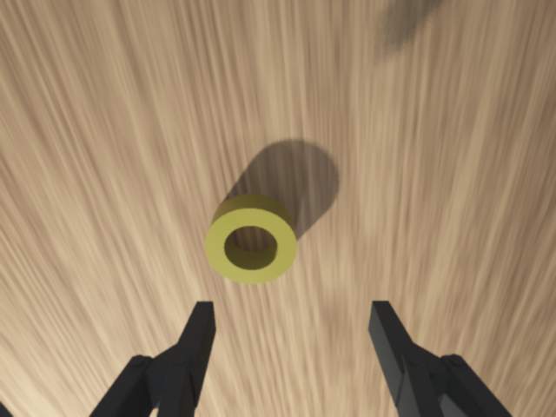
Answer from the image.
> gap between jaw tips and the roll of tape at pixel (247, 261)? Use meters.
0.060 metres.
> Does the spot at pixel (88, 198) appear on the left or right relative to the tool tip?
Left.
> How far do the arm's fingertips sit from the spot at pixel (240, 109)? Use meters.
0.108 metres.
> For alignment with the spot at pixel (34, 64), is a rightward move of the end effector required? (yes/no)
No.
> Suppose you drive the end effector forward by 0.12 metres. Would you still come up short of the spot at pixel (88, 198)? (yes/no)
No.
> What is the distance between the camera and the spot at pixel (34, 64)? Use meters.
0.154 metres.
